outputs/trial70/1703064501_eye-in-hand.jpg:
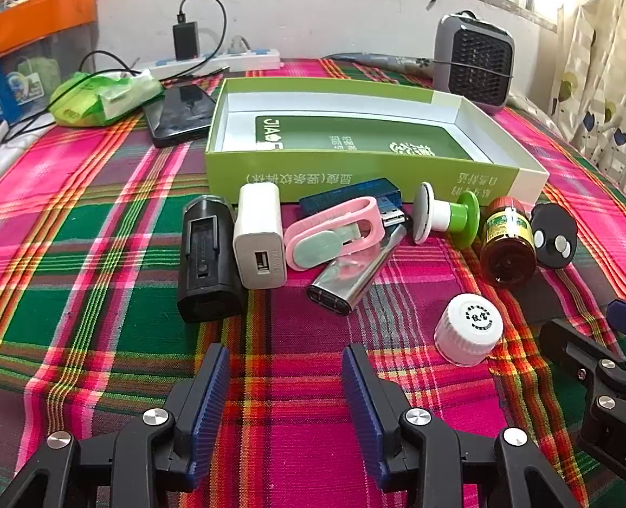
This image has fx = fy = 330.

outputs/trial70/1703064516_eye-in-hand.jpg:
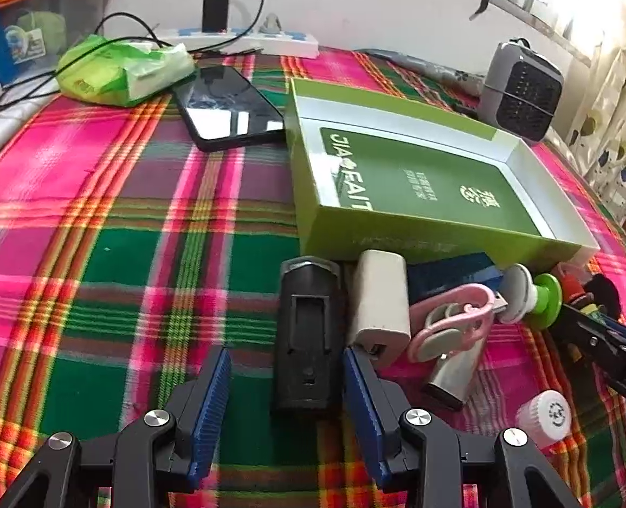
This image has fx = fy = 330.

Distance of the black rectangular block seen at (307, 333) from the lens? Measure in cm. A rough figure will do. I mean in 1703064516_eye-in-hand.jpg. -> 12 cm
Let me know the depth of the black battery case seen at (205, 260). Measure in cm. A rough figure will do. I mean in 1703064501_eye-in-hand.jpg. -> 14 cm
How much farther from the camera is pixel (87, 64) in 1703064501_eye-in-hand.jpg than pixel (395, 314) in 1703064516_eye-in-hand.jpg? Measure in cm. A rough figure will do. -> 36 cm
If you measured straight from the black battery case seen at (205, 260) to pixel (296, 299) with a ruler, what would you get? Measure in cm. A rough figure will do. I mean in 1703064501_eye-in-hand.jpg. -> 4 cm
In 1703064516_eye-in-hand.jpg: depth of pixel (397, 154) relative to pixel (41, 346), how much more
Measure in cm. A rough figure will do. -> 14 cm
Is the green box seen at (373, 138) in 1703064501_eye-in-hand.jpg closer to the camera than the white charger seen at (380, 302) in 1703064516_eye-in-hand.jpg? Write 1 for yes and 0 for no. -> 0
